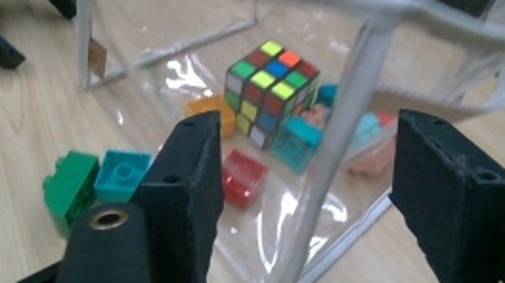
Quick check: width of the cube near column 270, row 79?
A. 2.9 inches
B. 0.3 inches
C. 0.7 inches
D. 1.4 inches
A. 2.9 inches
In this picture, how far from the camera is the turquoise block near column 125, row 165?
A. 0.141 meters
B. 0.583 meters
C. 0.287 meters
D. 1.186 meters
C. 0.287 meters
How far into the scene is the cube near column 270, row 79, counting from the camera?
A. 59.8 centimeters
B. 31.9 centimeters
B. 31.9 centimeters
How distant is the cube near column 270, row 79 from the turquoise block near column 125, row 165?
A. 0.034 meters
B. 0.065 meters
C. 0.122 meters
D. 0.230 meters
C. 0.122 meters
